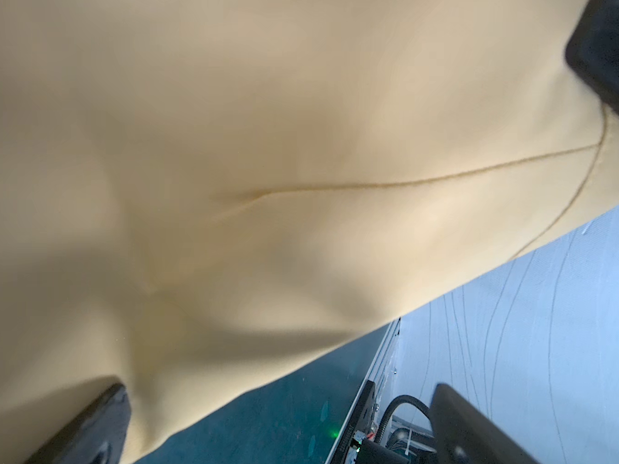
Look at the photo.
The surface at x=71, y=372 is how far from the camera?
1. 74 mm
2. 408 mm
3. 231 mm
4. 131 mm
1. 74 mm
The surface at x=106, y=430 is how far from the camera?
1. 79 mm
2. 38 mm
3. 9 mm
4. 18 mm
1. 79 mm
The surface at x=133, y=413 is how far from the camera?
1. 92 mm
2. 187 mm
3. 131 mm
1. 92 mm
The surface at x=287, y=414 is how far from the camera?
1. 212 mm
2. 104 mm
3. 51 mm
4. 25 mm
1. 212 mm
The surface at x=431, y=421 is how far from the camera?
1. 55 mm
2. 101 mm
2. 101 mm
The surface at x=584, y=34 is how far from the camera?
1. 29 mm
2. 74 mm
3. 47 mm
2. 74 mm
